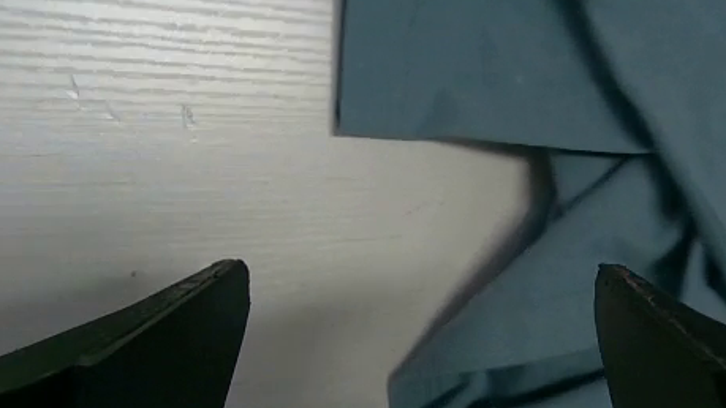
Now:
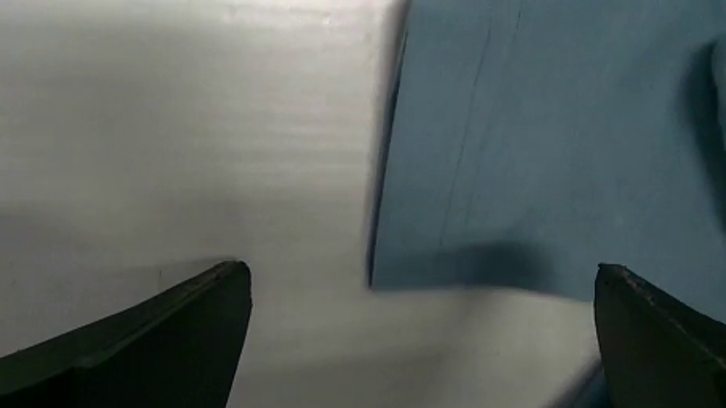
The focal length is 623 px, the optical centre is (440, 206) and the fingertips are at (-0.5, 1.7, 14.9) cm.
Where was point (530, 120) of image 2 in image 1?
[446, 6]
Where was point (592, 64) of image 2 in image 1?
out of view
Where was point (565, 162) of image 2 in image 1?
[474, 36]
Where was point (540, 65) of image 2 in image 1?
out of view
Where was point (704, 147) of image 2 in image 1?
[569, 18]
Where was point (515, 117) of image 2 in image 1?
[434, 3]
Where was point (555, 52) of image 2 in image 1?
out of view
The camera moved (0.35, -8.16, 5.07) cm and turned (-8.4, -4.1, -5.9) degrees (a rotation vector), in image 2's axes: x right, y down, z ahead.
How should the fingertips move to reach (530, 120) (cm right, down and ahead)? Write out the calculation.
Match in image 1: (446, 6)
Lens distortion: small
With the camera's turn undone = (446, 6) rotated by (8.4, 4.1, 5.9) degrees = (519, -97)
Shift in y = -97 - 120 = -217 px
Pixels from centre = -97 - 206 = -303 px
Depth = (focal length * move down - pixels from centre * move ahead) / shift = (623 * (-8.16) - (-303) * 5.07) / (-217) = (-5083.68 - (-1536.21)) / (-217) = -3547.47 / (-217) = 16.3 cm
Right of the camera = (x - centre x) * depth / focal length = (530 - 440) * 16.3 / 623 = 2.4 cm
Down from the camera = (y - centre y) * depth / focal length = (120 - 206) * 16.3 / 623 = -2.3 cm
Offset = (right, down, depth) - fingertips = (2.4, -2.3, 16.3) - (-0.5, 1.7, 14.9) = (2.9, -4.0, 1.4) cm
Would closing now pinch that exact spot? no
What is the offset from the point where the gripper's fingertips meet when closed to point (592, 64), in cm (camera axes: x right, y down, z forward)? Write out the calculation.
Match in image 1: out of view, so can't triangulate
Estimated depth ≈ 15.8 cm
Right of the camera = (x - centre x) * depth / focal length = (592 - 440) * 15.8 / 623 = 3.9 cm
Down from the camera = (y - centre y) * depth / focal length = (64 - 206) * 15.8 / 623 = -3.6 cm
Offset = (right, down, depth) - fingertips = (3.9, -3.6, 15.8) - (-0.5, 1.7, 14.9) = (4.4, -5.3, 0.9) cm
Would closing now pinch that exact spot? no
